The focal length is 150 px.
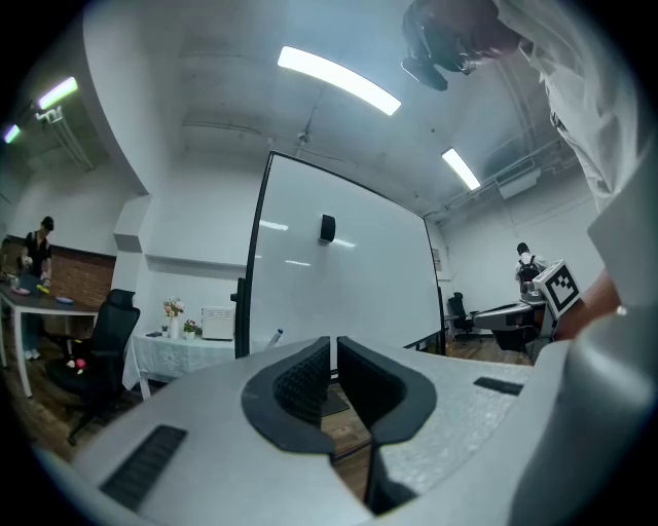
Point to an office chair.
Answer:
[99,349]

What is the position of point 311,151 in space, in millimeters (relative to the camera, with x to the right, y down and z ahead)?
(-276, -1519, 1867)

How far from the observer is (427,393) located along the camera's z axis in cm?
5.3

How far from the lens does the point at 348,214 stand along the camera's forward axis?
2.362ft

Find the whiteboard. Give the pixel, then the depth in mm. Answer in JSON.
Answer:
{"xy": [340, 276], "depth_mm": 610}

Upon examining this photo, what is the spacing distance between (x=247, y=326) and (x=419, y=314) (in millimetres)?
897

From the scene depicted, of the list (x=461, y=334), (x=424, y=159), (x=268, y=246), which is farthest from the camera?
(x=461, y=334)

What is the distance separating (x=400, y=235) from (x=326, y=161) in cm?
194.4

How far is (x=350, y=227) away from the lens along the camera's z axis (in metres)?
0.704

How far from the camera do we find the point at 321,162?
7.188 feet

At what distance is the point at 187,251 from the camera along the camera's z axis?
1.337 metres

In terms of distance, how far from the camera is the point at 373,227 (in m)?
0.813

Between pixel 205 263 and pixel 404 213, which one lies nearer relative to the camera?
pixel 404 213

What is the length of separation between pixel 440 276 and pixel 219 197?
4407 millimetres

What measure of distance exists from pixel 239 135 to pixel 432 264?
8.782ft

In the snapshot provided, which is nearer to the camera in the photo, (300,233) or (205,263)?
(300,233)

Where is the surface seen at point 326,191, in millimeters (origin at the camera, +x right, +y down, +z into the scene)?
(-22, -326, 684)

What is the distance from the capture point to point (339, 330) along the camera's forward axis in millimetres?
552

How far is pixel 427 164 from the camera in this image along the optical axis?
7.673 feet

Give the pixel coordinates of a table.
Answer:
(32, 298)
